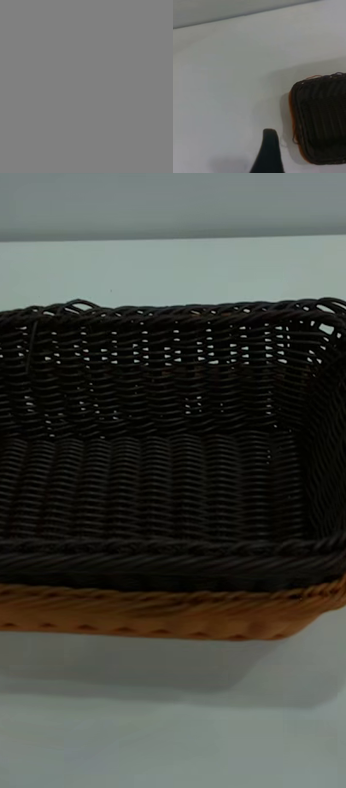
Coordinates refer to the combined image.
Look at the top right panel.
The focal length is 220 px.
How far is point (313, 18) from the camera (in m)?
0.734
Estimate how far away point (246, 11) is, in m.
0.757
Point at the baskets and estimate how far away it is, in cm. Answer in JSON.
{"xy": [330, 115], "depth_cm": 58.1}
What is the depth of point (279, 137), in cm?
60.4
